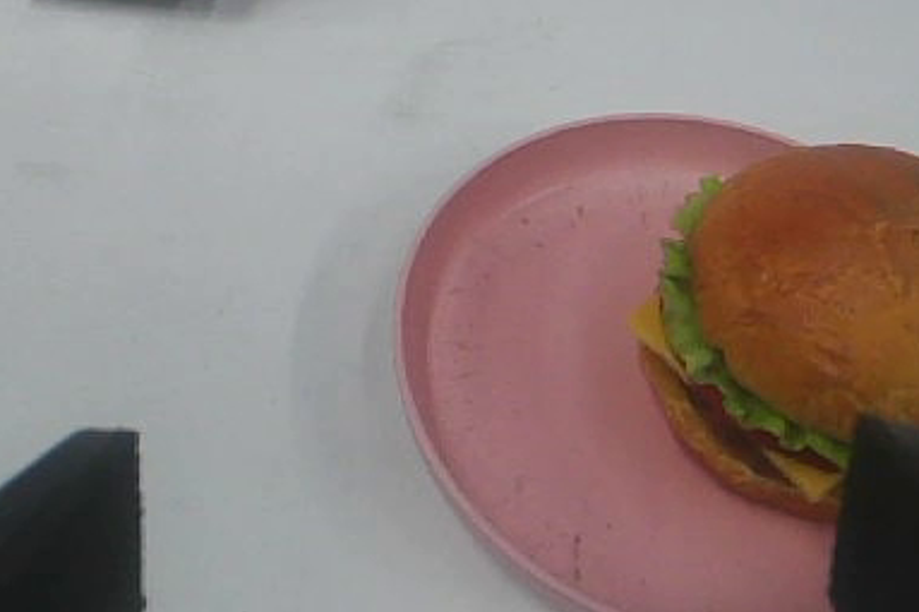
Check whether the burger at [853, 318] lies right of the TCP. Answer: Yep.
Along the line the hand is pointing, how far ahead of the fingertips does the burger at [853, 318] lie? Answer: Approx. 19.1 centimeters.
